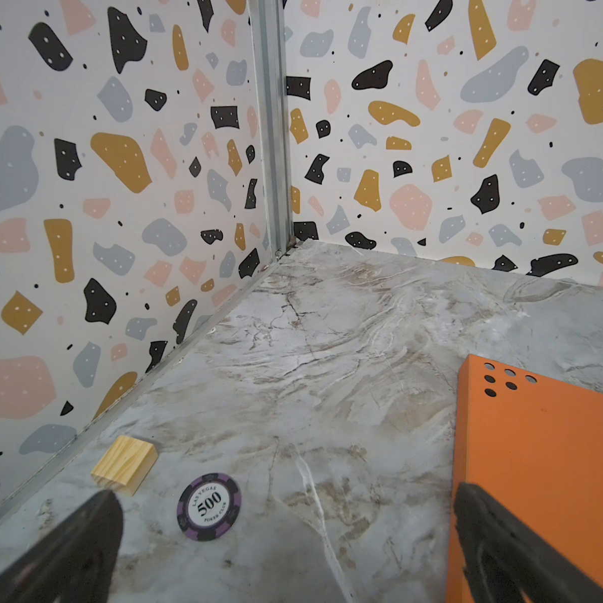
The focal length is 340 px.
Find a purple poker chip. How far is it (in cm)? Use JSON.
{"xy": [210, 506], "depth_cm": 21.4}
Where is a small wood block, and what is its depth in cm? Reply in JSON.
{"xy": [124, 464], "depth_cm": 22.9}
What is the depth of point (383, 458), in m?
0.235
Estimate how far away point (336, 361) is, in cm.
31.6
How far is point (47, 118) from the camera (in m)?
0.257
